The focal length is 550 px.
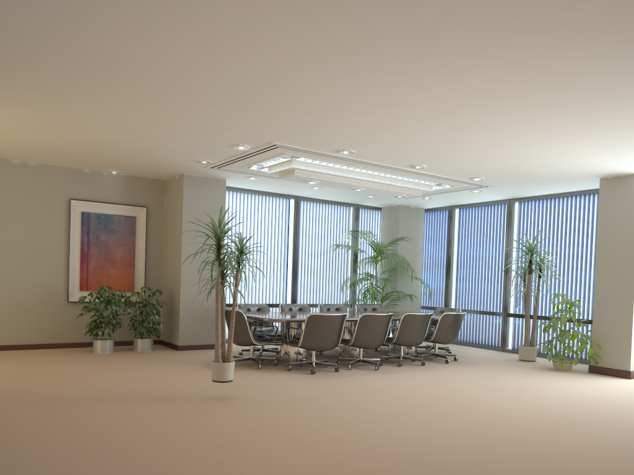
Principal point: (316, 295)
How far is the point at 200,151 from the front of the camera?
25.0 ft

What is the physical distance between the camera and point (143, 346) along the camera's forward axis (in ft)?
30.0

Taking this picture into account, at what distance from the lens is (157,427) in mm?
4687

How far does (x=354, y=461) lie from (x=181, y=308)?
6091mm

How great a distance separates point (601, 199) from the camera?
8475 mm

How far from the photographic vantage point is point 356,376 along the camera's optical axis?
7.47 meters

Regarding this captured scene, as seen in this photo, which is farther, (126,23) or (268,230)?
(268,230)

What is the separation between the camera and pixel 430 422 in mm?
5156

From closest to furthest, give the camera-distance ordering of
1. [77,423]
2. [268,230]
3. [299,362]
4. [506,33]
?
1. [506,33]
2. [77,423]
3. [299,362]
4. [268,230]

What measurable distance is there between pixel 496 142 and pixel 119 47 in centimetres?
439

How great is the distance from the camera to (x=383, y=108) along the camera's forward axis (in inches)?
214

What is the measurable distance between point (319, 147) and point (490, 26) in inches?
145

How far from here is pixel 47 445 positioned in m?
4.09

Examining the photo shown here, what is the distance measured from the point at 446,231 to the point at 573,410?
6918mm

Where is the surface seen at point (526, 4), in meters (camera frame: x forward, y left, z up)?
(3.33, -1.28, 1.78)

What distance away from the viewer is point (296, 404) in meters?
5.72

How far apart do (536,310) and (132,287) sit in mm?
7226

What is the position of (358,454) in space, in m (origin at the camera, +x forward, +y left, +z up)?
(4.14, -0.32, -1.21)

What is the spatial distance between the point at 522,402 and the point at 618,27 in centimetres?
399

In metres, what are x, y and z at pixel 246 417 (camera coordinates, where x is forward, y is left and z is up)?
(5.10, 0.66, -1.14)

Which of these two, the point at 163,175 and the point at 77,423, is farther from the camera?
the point at 163,175

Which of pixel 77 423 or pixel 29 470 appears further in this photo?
pixel 77 423

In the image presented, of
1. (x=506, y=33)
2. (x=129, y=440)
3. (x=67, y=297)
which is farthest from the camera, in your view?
(x=67, y=297)
